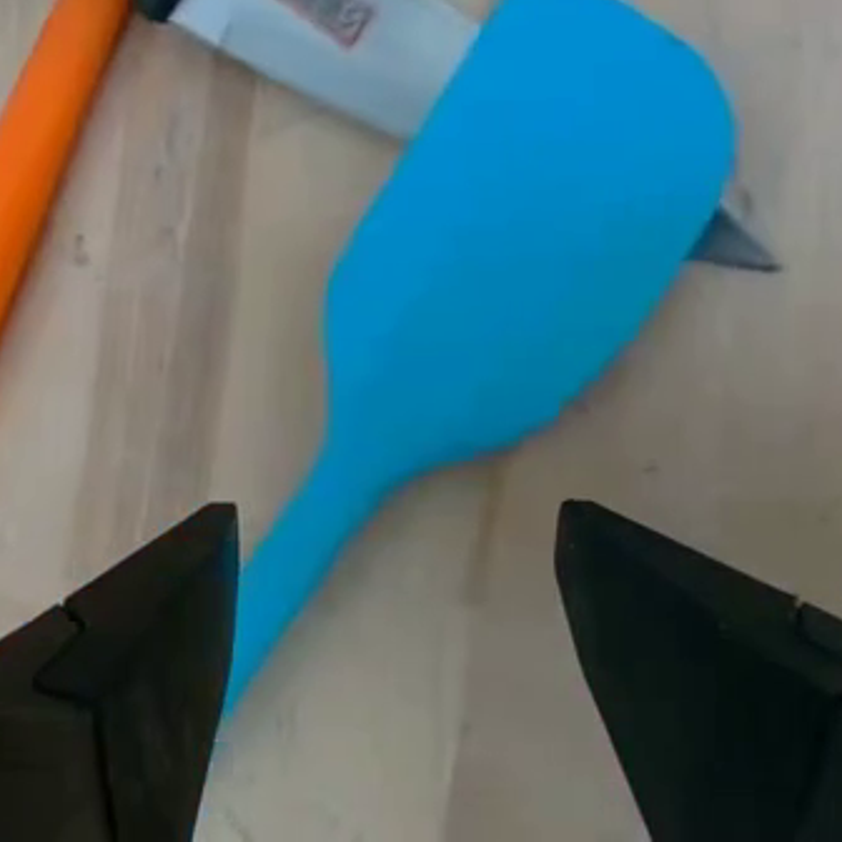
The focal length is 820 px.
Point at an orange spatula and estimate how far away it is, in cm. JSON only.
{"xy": [1, 191], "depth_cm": 13.5}
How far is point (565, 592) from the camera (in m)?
0.103
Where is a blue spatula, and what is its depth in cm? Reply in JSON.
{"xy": [517, 239], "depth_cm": 10.6}
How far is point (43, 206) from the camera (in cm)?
13.8
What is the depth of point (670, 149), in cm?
10.1
